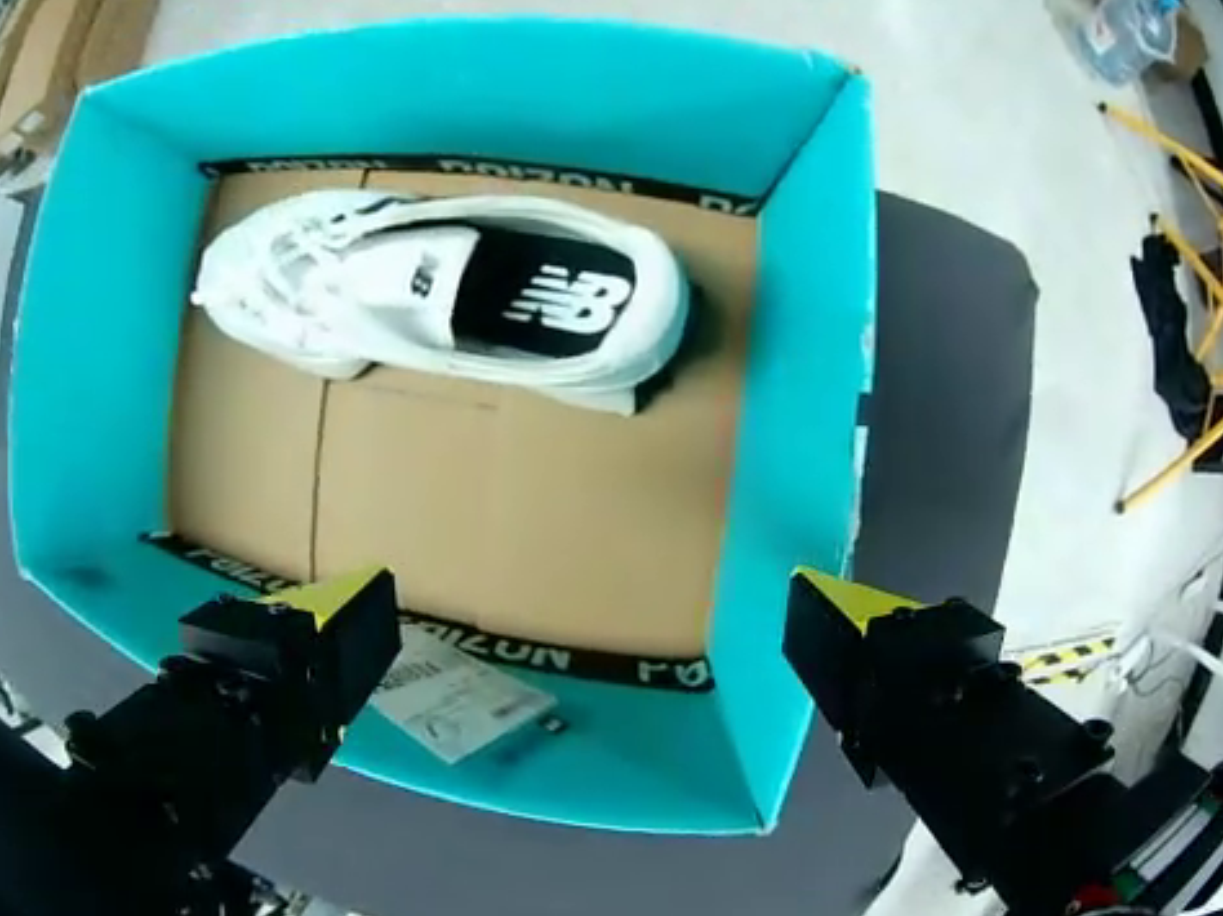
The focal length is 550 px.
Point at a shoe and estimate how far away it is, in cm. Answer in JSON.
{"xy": [535, 292], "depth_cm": 26.3}
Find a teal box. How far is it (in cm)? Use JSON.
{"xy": [721, 122], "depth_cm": 21.4}
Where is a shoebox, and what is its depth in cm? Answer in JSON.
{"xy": [605, 556], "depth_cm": 30.2}
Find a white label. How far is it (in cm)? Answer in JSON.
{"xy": [439, 692], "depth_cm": 21.9}
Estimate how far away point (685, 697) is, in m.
0.25
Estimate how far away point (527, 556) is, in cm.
30.4
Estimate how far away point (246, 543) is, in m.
0.31
